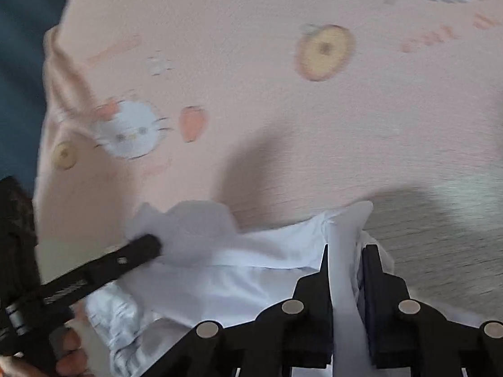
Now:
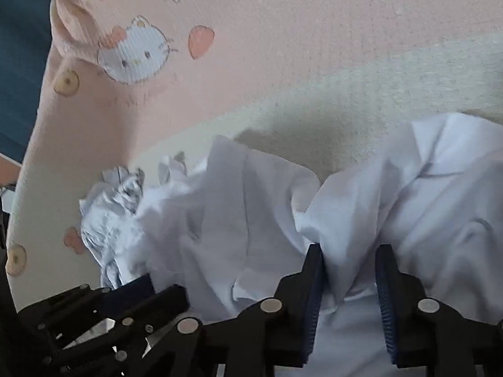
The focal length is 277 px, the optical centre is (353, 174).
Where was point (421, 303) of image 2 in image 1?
on the gripper
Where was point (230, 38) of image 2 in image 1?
[221, 129]
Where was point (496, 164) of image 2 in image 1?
out of view
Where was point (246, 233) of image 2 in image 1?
out of view
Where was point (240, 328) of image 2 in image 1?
on the gripper
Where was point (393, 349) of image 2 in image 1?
on the gripper
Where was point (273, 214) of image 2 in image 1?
out of view
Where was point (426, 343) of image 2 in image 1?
on the gripper
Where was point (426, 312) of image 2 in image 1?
on the gripper
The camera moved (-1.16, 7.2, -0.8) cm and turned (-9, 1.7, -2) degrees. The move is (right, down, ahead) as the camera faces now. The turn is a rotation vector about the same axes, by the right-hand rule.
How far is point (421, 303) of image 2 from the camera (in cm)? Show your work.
Same point in image 1: it moves with the camera, so can't triangulate
Depth by eye ≈ 7.9 cm
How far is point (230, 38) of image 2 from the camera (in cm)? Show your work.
Same point in image 1: (221, 129)
Lens distortion: too large to triangulate
Depth by eye ≈ 32.9 cm
